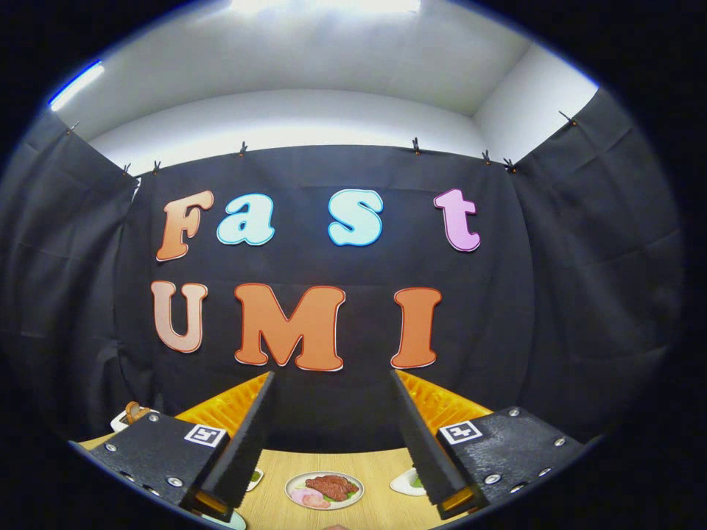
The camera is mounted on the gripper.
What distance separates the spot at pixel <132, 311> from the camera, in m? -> 0.670 m
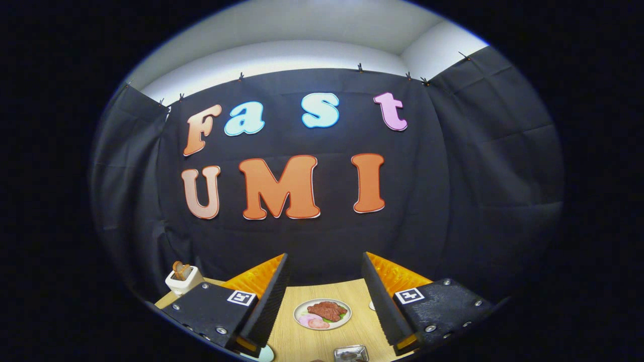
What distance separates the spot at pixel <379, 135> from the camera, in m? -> 0.724 m
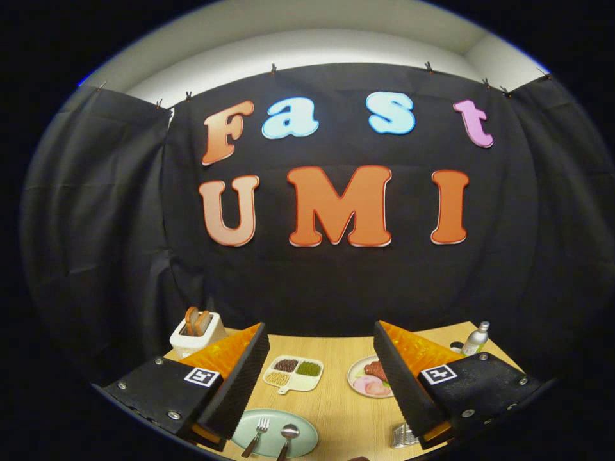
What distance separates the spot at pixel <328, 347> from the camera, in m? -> 0.621 m
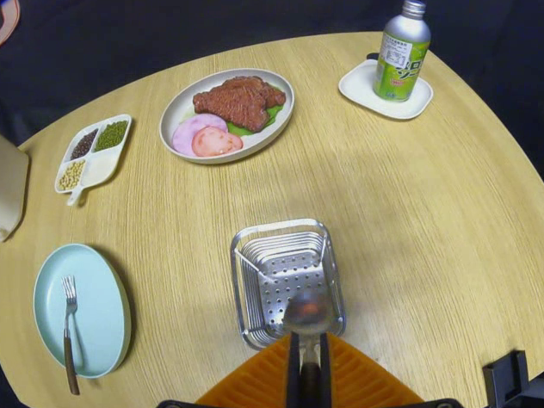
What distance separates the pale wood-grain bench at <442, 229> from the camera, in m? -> 0.276 m
